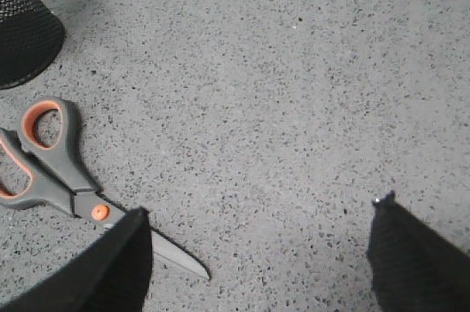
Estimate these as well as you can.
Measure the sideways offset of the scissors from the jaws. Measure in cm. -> 13.1 to the left
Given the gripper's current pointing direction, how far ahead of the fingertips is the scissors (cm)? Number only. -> 15.7
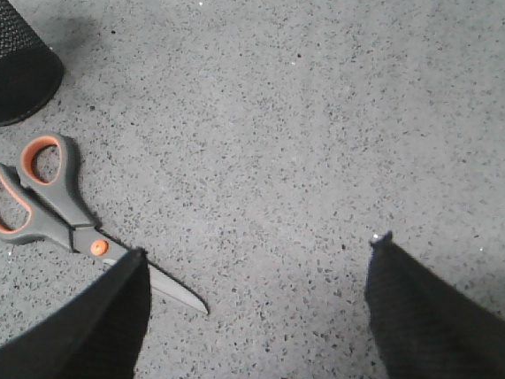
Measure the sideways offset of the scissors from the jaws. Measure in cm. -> 13.1 to the left
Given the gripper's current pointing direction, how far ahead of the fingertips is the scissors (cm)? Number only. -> 15.9
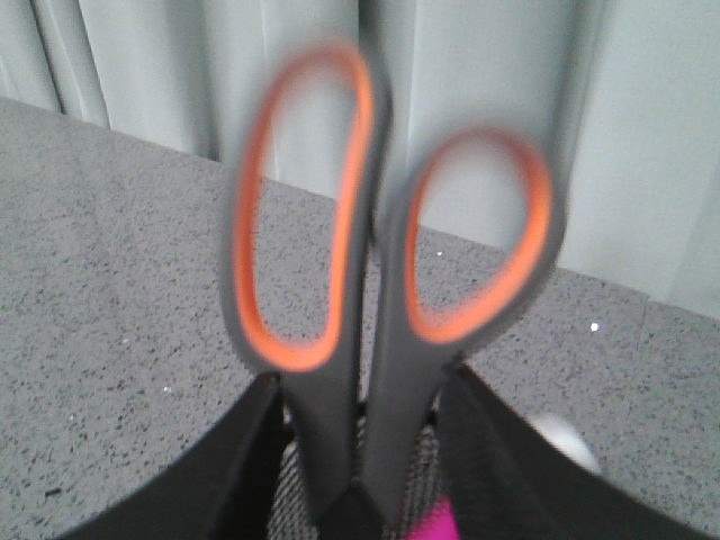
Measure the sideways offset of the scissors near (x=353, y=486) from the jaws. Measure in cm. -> 0.3 to the left
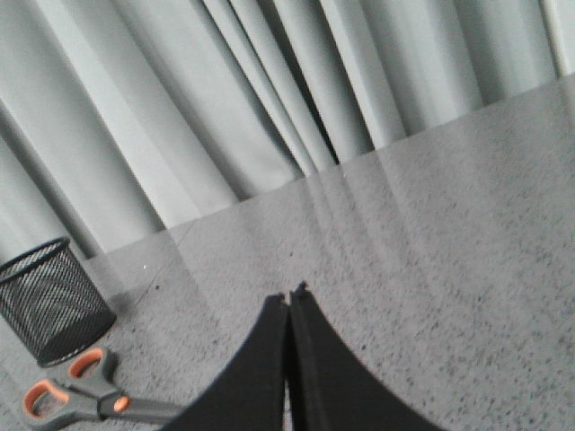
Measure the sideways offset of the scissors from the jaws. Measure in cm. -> 15.1 to the left
